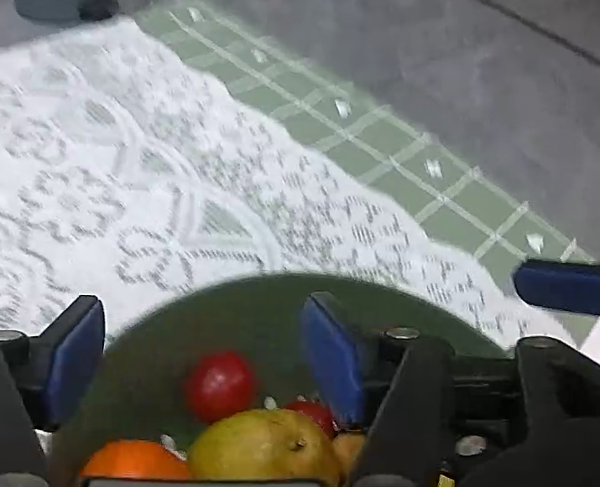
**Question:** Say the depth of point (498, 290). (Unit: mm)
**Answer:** 402 millimetres, roughly.

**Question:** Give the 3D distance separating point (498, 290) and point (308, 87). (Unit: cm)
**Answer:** ~24.9 centimetres

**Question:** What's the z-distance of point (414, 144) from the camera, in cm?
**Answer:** 50.4 centimetres or so.

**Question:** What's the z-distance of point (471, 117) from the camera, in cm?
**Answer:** It's about 140.3 centimetres away.

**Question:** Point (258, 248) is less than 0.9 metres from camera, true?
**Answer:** Yes.

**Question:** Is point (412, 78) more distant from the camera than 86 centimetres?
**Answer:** Yes.

